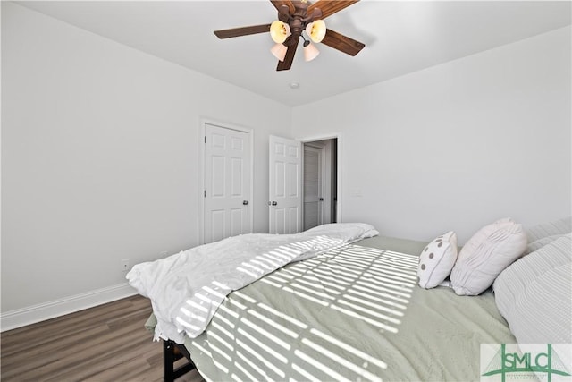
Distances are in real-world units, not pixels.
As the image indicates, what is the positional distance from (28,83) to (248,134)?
240 centimetres

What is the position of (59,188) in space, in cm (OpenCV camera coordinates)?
(-210, -2, 229)

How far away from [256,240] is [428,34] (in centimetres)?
256

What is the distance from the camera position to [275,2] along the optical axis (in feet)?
5.52

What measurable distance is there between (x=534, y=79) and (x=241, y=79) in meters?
3.28

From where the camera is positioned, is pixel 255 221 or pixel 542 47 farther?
pixel 255 221

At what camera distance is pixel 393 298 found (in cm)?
112

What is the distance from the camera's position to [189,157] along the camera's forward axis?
10.5 feet

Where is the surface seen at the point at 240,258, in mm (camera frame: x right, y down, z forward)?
(-272, 410, 1489)

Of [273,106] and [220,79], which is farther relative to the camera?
[273,106]

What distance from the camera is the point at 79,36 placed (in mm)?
2383

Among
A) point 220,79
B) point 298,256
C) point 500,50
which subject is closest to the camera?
point 298,256

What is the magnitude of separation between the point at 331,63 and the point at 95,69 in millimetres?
2525

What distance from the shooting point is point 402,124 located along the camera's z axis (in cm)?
329

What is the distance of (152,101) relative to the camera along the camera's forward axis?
2861mm

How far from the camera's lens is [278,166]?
4031 mm

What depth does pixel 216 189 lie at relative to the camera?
11.3 ft

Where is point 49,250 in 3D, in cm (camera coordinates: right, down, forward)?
(-214, 53, 224)

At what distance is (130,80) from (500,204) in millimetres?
4201

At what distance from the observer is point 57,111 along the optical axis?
2.28m

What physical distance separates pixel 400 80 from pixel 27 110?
13.2 ft

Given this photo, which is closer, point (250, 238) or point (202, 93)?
point (250, 238)

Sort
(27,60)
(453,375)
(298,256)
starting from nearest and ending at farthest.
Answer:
(453,375) → (298,256) → (27,60)
